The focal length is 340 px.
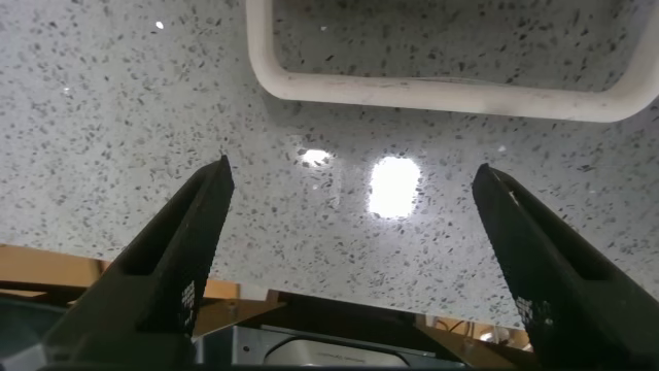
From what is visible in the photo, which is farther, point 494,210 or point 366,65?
point 366,65

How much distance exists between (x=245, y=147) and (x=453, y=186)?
0.111 metres

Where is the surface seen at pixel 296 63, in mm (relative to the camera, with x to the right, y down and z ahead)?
(-15, -60, 158)

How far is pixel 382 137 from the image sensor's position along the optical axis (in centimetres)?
16.8

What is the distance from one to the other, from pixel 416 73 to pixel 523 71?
0.155 feet

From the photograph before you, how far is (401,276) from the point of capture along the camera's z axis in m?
0.201

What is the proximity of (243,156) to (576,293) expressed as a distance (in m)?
0.152

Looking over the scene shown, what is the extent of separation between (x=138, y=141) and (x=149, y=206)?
4.0 cm

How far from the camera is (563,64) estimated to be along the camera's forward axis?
146 millimetres

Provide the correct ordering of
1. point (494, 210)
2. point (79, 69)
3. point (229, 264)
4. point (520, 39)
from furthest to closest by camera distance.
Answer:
point (229, 264) > point (79, 69) > point (520, 39) > point (494, 210)

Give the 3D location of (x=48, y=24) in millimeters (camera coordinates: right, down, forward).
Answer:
(-137, -81, 163)

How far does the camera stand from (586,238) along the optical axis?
178 mm

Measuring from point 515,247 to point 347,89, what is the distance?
0.259 feet

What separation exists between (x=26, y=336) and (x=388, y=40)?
375 millimetres

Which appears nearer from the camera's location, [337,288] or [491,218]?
[491,218]

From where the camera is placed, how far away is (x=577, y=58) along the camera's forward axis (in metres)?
0.145

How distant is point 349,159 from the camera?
0.175 meters

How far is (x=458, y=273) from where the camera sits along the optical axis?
196mm

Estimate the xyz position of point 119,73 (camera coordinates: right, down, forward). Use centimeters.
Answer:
(-10.6, -5.9, 16.9)

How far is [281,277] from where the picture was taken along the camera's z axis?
0.691 ft

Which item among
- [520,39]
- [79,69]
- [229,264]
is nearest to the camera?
[520,39]

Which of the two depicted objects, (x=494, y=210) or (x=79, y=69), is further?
(x=79, y=69)

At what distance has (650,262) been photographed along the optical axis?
7.08 inches
